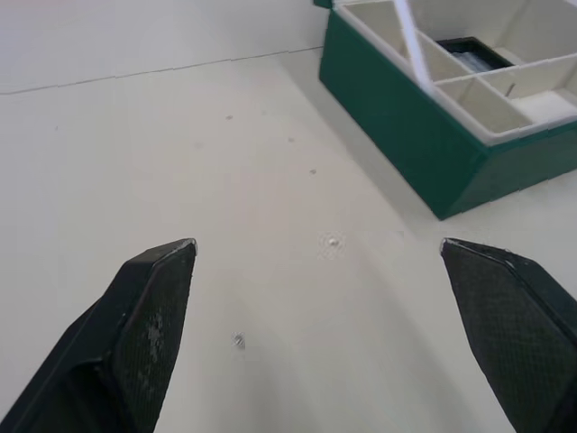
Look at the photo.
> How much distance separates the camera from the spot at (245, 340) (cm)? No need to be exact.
Maybe 17cm.
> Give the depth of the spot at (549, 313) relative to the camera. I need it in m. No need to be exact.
Around 0.06m.
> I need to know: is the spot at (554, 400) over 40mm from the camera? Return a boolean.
True
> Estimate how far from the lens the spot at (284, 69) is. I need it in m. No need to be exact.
Approximately 0.33m.
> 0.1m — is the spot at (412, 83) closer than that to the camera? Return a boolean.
False
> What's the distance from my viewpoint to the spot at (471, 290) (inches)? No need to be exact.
Roughly 3in.
